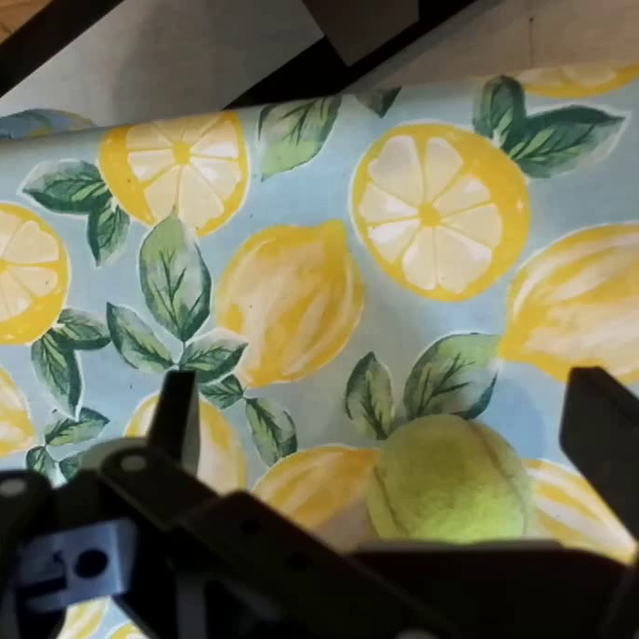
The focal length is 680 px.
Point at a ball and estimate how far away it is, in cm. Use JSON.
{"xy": [449, 482], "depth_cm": 25.4}
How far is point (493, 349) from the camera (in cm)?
30.1
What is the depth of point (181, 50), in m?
1.09
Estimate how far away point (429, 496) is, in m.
0.26
